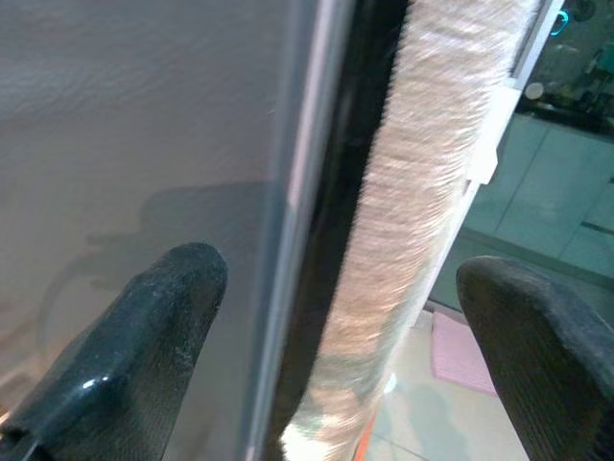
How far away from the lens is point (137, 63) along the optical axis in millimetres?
99

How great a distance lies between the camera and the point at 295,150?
93mm

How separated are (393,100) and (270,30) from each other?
1.27 inches

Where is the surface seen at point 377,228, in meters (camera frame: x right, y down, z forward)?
(0.018, -0.002, 0.102)

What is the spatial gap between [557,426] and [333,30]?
0.275ft

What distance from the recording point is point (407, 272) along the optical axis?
4.60 inches

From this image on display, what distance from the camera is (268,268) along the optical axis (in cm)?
11.5

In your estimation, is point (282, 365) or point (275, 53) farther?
point (282, 365)

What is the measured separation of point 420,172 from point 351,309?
47mm

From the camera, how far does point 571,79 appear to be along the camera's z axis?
1.04m

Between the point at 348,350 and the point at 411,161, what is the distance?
0.224ft

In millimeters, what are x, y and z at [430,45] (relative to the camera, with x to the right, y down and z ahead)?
(25, -39, 80)

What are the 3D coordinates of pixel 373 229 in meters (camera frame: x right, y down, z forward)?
(0.017, -0.001, 0.102)

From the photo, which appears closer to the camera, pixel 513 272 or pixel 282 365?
pixel 513 272

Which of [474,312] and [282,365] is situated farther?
[282,365]

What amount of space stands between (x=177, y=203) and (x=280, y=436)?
105 mm

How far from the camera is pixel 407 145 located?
3.57 inches

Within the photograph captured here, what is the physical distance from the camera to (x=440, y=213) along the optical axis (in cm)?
10.8

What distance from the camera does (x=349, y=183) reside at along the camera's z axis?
94 millimetres

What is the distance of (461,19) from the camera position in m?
0.08

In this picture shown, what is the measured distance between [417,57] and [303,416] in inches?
5.12
